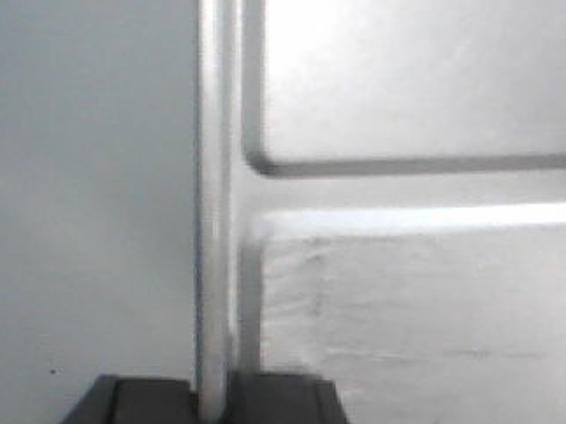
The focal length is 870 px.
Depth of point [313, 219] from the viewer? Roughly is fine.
12 cm
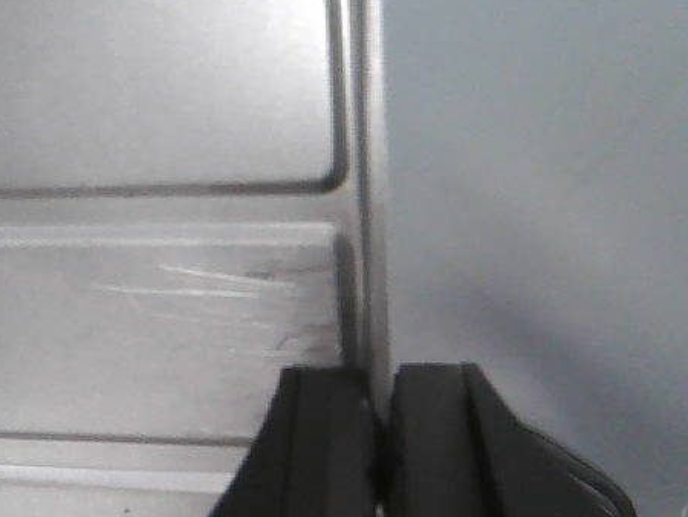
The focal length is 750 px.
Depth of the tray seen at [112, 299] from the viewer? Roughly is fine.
14 cm
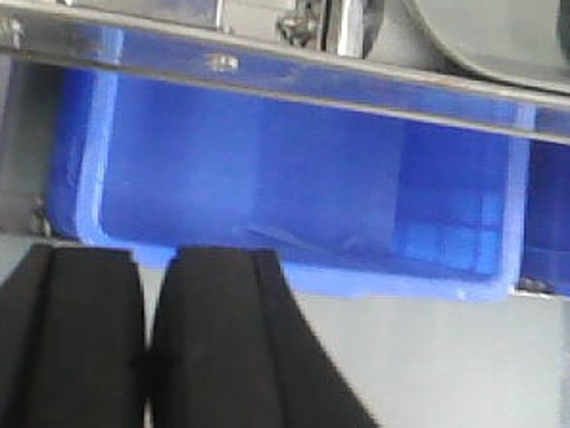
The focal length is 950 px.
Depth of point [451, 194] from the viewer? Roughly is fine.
84 cm
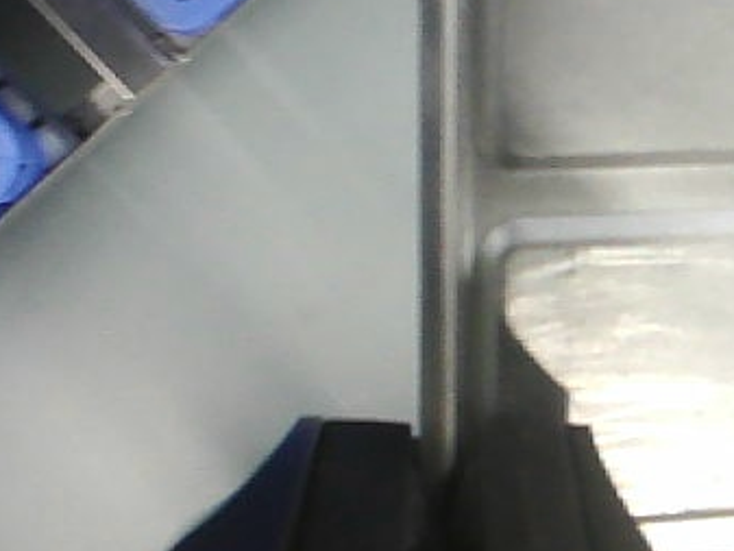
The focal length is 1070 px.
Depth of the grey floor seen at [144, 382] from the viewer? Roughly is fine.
99 cm
